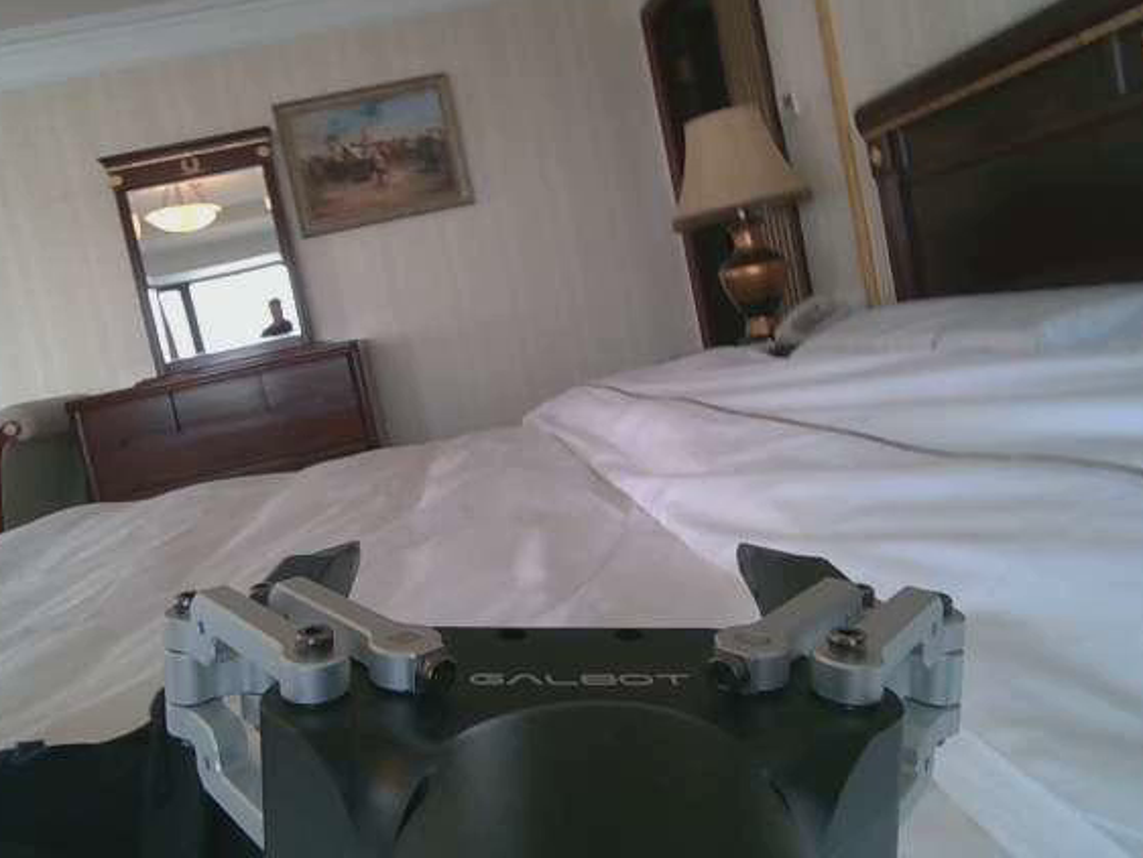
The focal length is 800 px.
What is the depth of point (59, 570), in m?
1.100
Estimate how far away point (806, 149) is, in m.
2.433
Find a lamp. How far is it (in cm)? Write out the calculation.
Position in the image: (737, 171)
Edges: (728, 296), (753, 107)
Size in the image = sqrt((753 - 728)^2 + (296 - 107)^2) = 191 px
Actual size ≈ 57.3 cm
Distance from the camera = focal length * actual size / size in the image = 800 * 57.3 / 191 = 240.0 cm
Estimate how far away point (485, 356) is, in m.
3.672
